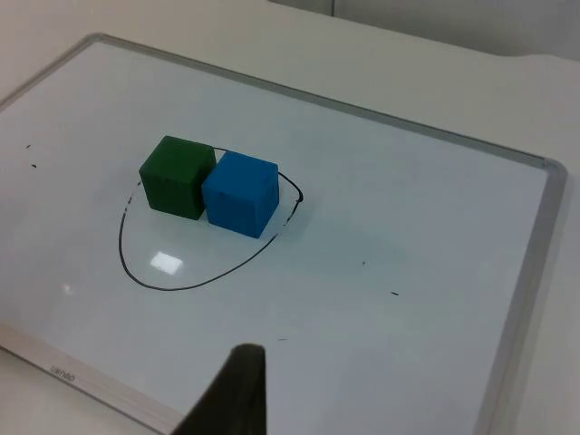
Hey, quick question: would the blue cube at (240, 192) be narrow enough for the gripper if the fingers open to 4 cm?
no
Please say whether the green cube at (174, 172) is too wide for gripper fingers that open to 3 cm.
yes
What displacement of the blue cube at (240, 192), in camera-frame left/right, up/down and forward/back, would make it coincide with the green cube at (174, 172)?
5.8 cm to the left, 1.8 cm up, 1.6 cm forward
